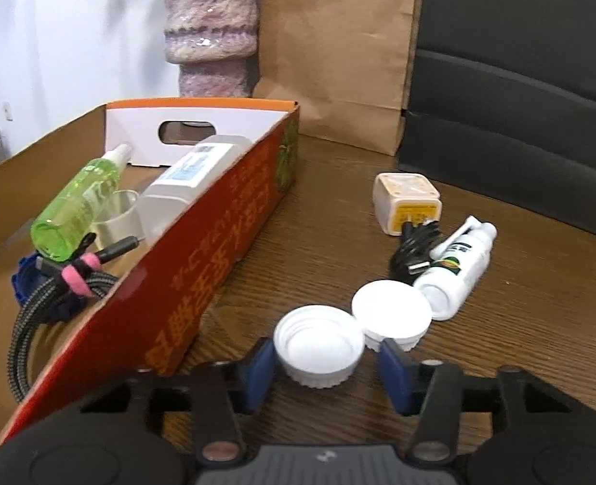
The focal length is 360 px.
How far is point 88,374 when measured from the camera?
0.300 ft

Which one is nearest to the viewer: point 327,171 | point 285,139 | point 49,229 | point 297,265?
point 49,229

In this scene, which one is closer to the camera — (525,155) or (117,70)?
(525,155)

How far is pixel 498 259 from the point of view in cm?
23.8

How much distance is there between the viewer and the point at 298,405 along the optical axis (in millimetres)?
151

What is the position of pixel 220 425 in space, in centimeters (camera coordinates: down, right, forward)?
(3.6, -1.6, 6.4)

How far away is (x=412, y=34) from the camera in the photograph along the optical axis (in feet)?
1.089

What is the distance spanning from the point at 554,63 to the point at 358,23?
21.4 cm

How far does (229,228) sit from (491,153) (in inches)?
10.14

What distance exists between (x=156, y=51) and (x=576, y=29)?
66.8cm

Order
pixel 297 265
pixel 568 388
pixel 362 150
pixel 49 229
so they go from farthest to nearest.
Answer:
pixel 362 150 > pixel 297 265 > pixel 49 229 > pixel 568 388

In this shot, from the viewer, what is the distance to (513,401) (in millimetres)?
66

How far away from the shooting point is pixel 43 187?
28.0cm

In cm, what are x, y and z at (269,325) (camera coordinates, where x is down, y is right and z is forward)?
(4.4, -1.6, 18.8)

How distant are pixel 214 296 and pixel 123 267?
0.072m

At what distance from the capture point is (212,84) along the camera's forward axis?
442mm

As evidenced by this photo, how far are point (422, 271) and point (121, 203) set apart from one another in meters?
0.214

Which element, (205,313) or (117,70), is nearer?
(205,313)

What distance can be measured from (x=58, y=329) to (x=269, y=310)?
131mm

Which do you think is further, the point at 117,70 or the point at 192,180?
the point at 117,70

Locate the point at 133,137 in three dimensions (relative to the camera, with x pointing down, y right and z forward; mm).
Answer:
(-114, -179, 348)

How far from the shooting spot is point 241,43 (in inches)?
16.17

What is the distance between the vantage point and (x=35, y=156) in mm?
264
